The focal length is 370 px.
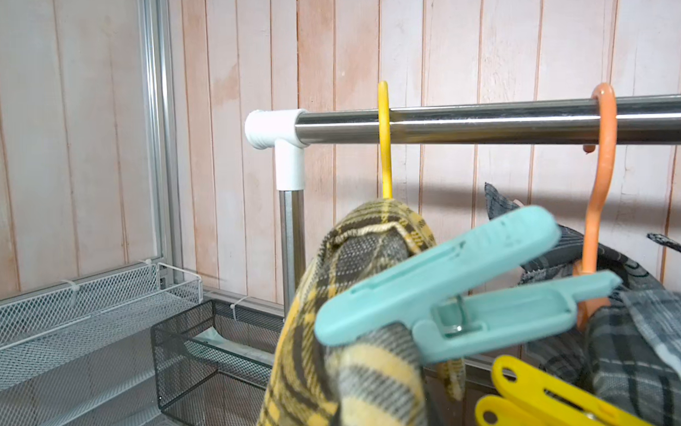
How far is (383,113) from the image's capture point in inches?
9.35

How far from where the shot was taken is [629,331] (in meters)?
0.112

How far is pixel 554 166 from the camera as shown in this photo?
41.3 cm

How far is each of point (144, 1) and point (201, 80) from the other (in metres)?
0.154

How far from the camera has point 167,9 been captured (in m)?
0.702

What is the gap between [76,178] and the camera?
0.644 m

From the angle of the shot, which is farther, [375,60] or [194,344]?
[194,344]

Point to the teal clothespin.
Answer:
(452,296)

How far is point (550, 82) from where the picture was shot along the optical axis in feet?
1.325

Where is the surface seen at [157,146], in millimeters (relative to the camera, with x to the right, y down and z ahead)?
(-329, -115, 721)

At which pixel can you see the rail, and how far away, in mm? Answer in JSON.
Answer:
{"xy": [679, 119], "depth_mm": 152}

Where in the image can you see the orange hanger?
(599, 183)

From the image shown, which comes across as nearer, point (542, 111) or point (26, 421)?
point (542, 111)

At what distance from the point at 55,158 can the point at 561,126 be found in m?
0.701

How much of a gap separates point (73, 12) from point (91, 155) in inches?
8.12

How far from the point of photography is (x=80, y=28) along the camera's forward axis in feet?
2.055

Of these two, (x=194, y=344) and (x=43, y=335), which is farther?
(x=194, y=344)

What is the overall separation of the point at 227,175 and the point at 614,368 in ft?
2.159

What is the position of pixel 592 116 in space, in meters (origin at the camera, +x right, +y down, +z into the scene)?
(0.133, -0.048, 0.174)

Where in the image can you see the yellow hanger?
[385, 144]

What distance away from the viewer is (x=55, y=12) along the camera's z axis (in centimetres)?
60.0
